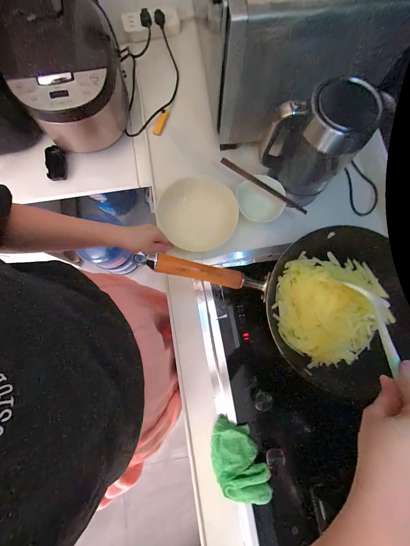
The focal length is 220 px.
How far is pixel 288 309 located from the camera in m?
0.462

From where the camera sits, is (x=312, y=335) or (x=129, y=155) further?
(x=129, y=155)

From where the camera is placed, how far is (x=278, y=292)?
1.527 feet

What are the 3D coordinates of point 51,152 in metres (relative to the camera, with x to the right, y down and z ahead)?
(-0.430, -0.338, 0.621)

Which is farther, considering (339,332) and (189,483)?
(189,483)

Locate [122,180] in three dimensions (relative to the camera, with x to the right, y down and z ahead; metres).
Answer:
(-0.251, -0.281, 0.675)

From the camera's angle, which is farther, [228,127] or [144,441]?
[228,127]

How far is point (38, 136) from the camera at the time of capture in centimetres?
60.0

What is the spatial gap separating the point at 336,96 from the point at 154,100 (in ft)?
1.746

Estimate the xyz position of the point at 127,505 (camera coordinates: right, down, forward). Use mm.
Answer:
(-364, 1103, 1051)

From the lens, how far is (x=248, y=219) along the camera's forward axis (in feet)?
1.860

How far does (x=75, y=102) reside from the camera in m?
0.482

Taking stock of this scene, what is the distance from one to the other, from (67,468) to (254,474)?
0.375 m

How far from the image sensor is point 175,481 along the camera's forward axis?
110.8 centimetres

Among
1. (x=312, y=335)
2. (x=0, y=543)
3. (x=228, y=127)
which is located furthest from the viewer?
(x=228, y=127)

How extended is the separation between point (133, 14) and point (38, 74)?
0.431 meters

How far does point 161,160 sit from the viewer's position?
664mm

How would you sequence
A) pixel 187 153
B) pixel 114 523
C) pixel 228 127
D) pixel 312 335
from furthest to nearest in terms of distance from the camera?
pixel 114 523, pixel 187 153, pixel 228 127, pixel 312 335

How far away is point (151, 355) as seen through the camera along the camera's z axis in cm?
40.2

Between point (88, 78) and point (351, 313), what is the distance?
76.2 cm

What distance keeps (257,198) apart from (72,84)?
0.472 m

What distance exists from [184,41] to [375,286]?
98.6 cm

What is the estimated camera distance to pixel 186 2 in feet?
2.117
